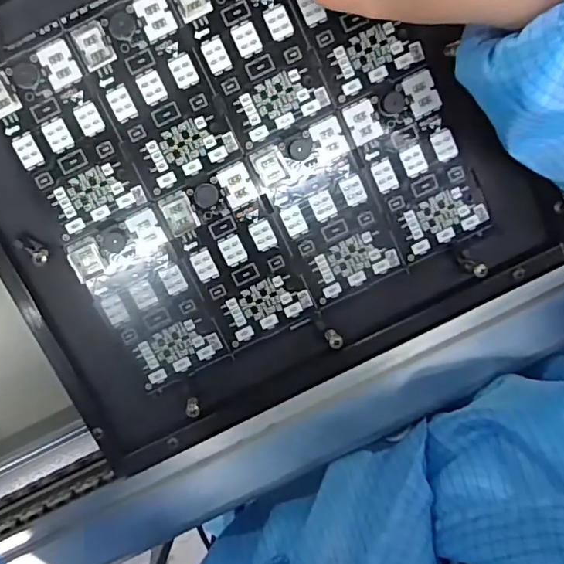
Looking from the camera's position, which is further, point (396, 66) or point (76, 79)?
point (396, 66)

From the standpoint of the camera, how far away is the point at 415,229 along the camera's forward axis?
30.6cm

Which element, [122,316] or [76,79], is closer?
[76,79]

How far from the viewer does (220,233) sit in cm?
28.3

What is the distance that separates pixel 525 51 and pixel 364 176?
0.104m

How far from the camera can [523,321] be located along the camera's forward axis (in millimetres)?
327

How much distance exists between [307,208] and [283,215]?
0.014m

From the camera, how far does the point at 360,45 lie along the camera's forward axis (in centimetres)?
27.3

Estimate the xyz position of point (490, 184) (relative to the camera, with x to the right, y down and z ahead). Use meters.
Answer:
(0.116, -0.058, 0.307)

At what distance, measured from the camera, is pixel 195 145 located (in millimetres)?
268

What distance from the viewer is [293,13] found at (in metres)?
0.261

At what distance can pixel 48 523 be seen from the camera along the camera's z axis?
30.2 cm

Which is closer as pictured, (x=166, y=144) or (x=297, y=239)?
(x=166, y=144)

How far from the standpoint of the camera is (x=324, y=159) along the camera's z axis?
0.934ft

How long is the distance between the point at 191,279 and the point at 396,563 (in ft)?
0.528

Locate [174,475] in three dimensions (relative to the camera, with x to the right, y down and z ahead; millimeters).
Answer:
(-68, 116, 318)

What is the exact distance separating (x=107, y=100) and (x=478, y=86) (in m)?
0.180

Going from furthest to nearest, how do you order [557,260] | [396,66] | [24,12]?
1. [557,260]
2. [396,66]
3. [24,12]

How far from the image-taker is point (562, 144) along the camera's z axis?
26.4 centimetres

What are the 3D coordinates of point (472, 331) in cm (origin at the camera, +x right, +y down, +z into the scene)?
(10.8, 2.6, 32.1)

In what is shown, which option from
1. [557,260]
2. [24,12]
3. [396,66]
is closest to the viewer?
[24,12]

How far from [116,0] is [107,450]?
248 mm

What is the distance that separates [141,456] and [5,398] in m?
0.187
